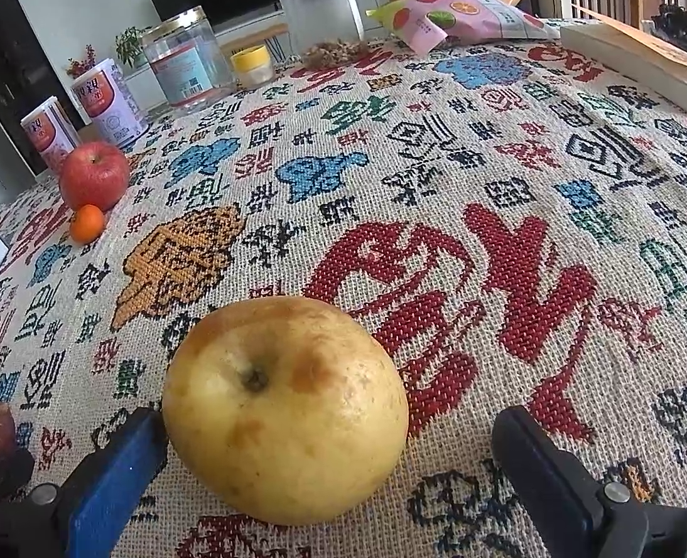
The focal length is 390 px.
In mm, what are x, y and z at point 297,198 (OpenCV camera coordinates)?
(-27, -48, 225)

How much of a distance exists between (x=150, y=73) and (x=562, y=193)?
2.987 meters

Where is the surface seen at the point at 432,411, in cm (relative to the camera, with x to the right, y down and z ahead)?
(3.0, 4.3, 12.0)

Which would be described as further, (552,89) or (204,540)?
(552,89)

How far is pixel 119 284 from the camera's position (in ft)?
0.712

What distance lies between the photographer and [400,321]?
147 mm

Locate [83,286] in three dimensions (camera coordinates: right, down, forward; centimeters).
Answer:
(-18.3, 0.3, 22.8)

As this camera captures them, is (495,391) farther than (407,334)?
No

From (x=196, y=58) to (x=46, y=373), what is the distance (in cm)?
37.9

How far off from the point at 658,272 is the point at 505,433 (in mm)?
107

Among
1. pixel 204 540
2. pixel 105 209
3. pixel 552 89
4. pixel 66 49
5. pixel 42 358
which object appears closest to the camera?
pixel 204 540

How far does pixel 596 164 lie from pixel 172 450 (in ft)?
0.847

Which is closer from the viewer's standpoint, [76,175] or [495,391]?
[495,391]

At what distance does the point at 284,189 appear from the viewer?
23.6 centimetres

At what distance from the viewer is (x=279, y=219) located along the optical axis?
8.27 inches

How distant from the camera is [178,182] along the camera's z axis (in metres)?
0.287

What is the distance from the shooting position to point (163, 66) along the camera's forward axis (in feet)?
1.244

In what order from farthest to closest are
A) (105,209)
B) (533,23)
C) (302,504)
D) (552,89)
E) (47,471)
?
(533,23) > (105,209) > (552,89) > (47,471) > (302,504)

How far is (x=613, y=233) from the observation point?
0.487 ft

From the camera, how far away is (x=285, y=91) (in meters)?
0.377

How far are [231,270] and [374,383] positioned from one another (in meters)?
0.128

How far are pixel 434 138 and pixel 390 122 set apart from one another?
38 millimetres

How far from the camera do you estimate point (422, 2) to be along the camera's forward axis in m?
0.354
